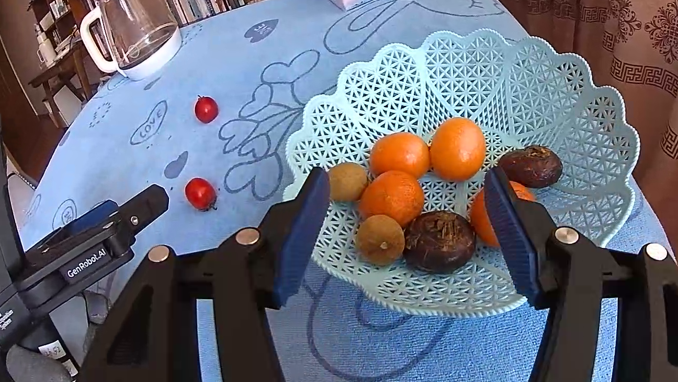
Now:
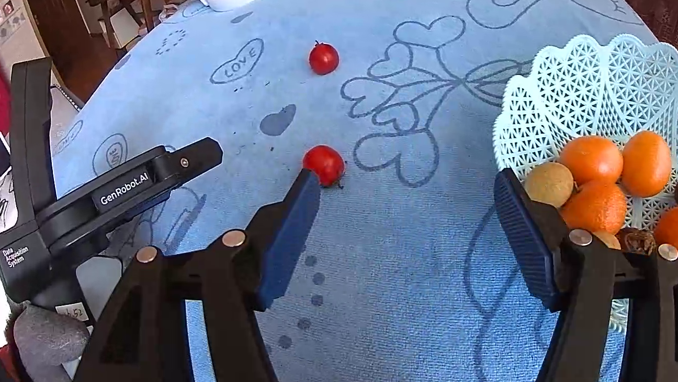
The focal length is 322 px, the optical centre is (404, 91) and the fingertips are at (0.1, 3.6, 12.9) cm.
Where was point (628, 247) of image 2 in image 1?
[424, 228]
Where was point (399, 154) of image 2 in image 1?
[254, 176]
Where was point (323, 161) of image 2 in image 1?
[198, 191]
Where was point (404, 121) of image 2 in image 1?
[260, 149]
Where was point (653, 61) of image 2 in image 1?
[474, 49]
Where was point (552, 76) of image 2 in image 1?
[364, 87]
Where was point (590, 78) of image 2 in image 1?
[409, 80]
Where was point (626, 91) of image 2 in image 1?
[451, 83]
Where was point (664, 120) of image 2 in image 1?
[497, 102]
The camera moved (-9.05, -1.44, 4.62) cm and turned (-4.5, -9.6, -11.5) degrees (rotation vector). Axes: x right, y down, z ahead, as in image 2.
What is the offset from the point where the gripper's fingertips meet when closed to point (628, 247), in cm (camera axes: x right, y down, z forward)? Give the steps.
Same point in image 1: (424, 228)
Lens distortion: too large to triangulate
Estimated depth: about 11.9 cm
Right of the camera: about 11.3 cm
Down from the camera: about 7.8 cm
Offset = (right, down, depth) - fingertips = (11.3, 7.8, 11.9) - (0.1, 3.6, 12.9) = (11.2, 4.2, -1.0) cm
Between the fingers? no
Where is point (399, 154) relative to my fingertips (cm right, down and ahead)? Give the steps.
Same point in image 1: (254, 176)
Lens distortion: too large to triangulate
Estimated depth: about 22.3 cm
Right of the camera = (x - centre x) * depth / focal length = (399 - 404) * 22.3 / 322 = -0.3 cm
Down from the camera = (y - centre y) * depth / focal length = (154 - 91) * 22.3 / 322 = 4.4 cm
Offset = (right, down, depth) - fingertips = (-0.3, 4.4, 22.3) - (0.1, 3.6, 12.9) = (-0.4, 0.8, 9.4) cm
Between the fingers? no
